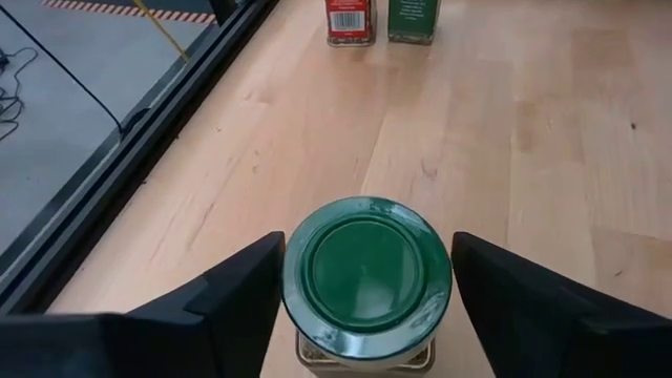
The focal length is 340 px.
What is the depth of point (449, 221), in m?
0.210
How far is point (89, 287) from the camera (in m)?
0.204
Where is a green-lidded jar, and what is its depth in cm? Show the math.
Location: (368, 278)
Edges: (289, 242), (441, 318)
Size in the image = √((441 − 289)² + (318 − 242)²) = 170 px
Real size ≈ 4.2 cm
Depth = focal length × real size / size in the image = 340 × 4.2 / 170 = 8.4 cm
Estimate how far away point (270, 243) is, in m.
0.094
